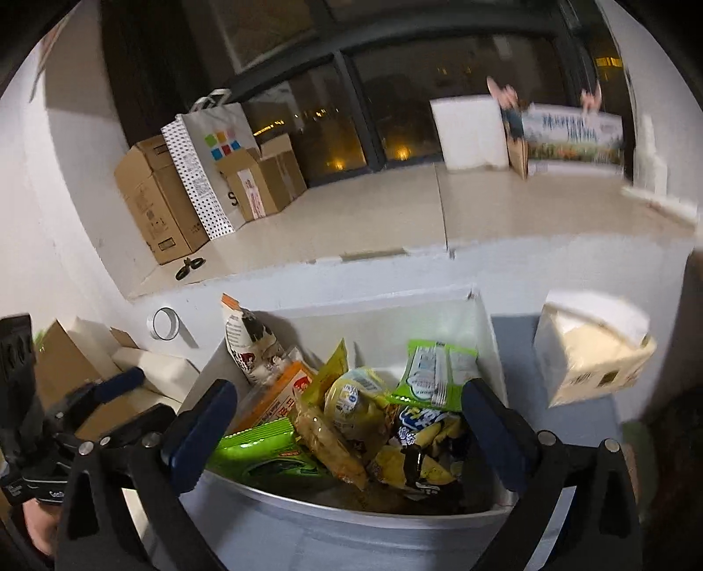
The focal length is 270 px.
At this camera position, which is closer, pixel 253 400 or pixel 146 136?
pixel 253 400

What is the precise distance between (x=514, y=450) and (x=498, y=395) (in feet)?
0.36

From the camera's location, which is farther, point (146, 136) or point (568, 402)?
point (146, 136)

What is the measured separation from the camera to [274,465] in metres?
0.17

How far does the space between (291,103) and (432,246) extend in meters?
0.75

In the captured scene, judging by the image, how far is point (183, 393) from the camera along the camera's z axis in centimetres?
71.3

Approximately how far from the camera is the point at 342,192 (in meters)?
0.67

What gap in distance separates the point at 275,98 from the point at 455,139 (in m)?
0.61

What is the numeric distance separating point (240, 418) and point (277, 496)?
151 mm

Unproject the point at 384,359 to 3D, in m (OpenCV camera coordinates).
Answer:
(0.047, 0.069, 0.329)

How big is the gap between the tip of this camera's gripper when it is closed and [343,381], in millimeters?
138

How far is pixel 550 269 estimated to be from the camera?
10.78 inches

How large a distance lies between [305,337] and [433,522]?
0.856ft

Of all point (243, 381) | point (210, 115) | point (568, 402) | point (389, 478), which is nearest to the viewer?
point (389, 478)

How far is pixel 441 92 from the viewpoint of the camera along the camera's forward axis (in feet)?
1.86

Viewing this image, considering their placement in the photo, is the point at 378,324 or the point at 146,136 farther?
the point at 146,136

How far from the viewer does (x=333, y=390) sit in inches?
10.15

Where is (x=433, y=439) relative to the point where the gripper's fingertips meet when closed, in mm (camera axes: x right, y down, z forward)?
(56, 53, 26)

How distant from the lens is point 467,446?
0.16 metres

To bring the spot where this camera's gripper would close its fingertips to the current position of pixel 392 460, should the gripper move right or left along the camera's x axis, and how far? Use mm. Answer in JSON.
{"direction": "right", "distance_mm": 32}

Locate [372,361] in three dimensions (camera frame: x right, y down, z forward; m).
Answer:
(0.033, 0.073, 0.336)

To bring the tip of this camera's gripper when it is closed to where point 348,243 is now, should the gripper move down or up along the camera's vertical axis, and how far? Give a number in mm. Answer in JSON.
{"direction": "up", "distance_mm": 125}

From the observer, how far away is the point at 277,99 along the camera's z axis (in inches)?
27.25

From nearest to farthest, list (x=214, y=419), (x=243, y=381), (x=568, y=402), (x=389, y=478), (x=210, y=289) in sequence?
1. (x=214, y=419)
2. (x=389, y=478)
3. (x=568, y=402)
4. (x=243, y=381)
5. (x=210, y=289)

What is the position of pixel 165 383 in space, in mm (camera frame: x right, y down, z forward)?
(-594, 263, 718)

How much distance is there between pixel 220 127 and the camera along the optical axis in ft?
2.08

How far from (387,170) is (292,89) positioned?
16.73 inches
